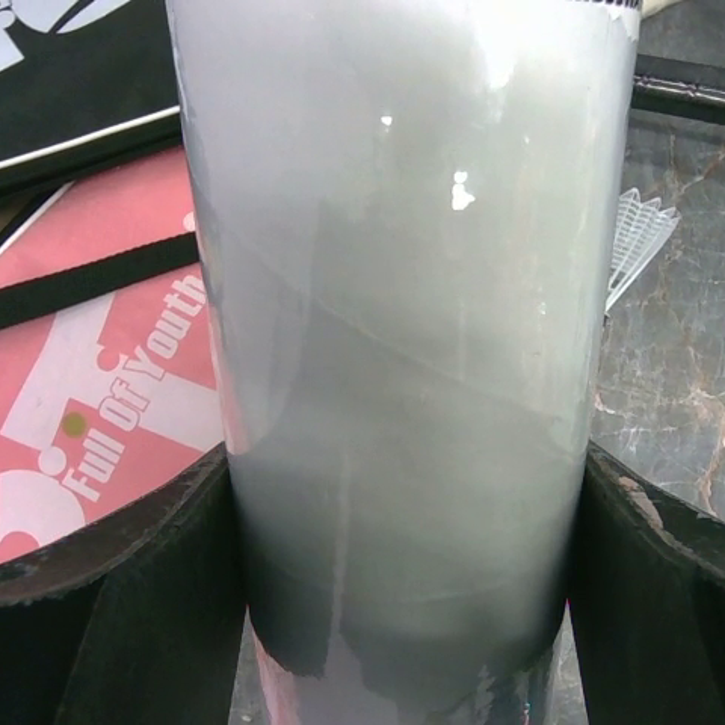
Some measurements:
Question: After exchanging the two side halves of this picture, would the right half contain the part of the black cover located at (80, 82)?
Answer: yes

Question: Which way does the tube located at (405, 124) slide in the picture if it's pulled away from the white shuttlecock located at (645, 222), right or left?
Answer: left

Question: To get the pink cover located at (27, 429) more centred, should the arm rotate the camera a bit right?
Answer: no

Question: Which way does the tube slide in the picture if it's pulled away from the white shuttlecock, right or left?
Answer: left

